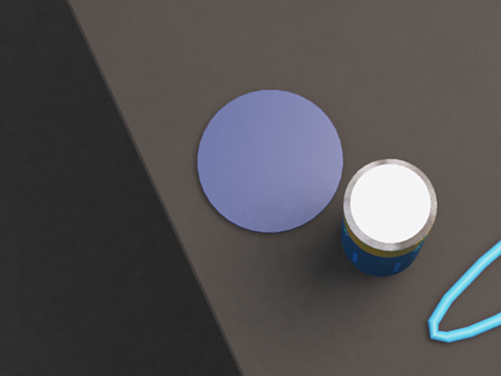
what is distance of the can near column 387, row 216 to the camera 771 millimetres
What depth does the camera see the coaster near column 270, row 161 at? 913 millimetres
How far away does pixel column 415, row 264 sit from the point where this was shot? 899 millimetres
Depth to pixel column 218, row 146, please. 917 millimetres
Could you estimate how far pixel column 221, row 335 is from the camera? 1537 millimetres
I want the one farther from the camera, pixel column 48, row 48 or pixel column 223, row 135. pixel column 48, row 48
